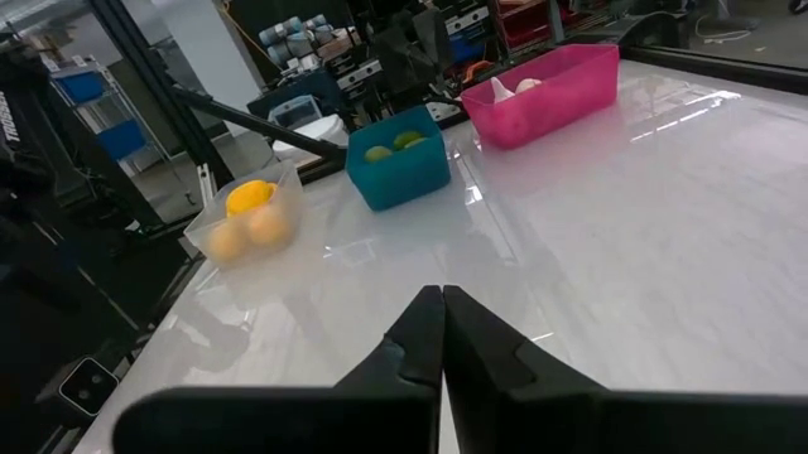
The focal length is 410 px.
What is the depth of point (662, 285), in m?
0.261
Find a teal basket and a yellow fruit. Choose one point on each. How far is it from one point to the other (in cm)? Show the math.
Teal basket: pixel (399, 178), depth ~ 49.7 cm
Yellow fruit: pixel (254, 193), depth ~ 55.6 cm
Offset in the image plane ~ 19.9 cm
Depth offset = 55.6 - 49.7 = 5.9 cm
Total distance = sqrt(offset in the image plane**2 + depth offset**2) = sqrt(19.9**2 + 5.9**2) = 20.8 cm
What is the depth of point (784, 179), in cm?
30.0
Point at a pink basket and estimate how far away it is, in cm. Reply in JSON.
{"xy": [576, 69], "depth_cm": 49.6}
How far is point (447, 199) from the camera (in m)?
0.478
